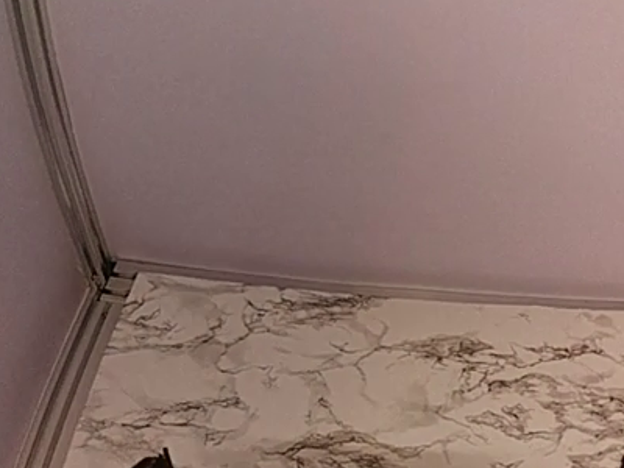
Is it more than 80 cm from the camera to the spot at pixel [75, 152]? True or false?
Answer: False.
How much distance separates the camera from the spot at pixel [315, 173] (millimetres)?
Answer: 555 mm.
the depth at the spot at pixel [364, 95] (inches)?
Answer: 19 in.
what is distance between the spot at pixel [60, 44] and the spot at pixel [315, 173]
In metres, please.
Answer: 0.31 m.
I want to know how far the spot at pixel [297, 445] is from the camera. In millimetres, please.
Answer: 484 mm.
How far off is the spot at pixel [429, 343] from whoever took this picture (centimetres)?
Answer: 57 cm.
